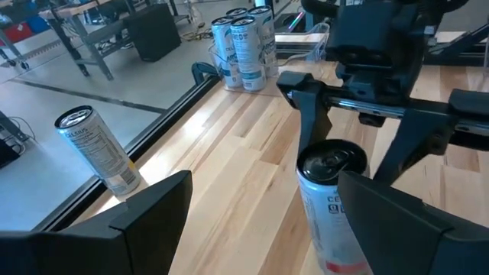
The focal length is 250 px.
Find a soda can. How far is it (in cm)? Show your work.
Position in the image: (247, 43)
Edge pixels: (241, 18), (257, 90)
Size in pixels = sqrt((257 - 241)^2 + (90 - 18)^2) = 74 px
Real size ≈ 16.0 cm
Depth = focal length * real size / size in pixels = 250 * 16.0 / 74 = 54.1 cm
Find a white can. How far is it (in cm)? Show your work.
Position in the image: (226, 60)
Edge pixels: (220, 18), (230, 87)
Size in pixels = sqrt((230 - 220)^2 + (87 - 18)^2) = 70 px
Real size ≈ 16.0 cm
Depth = focal length * real size / size in pixels = 250 * 16.0 / 70 = 57.1 cm
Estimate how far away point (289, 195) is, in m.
0.365
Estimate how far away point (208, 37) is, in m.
3.642
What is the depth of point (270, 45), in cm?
58.5
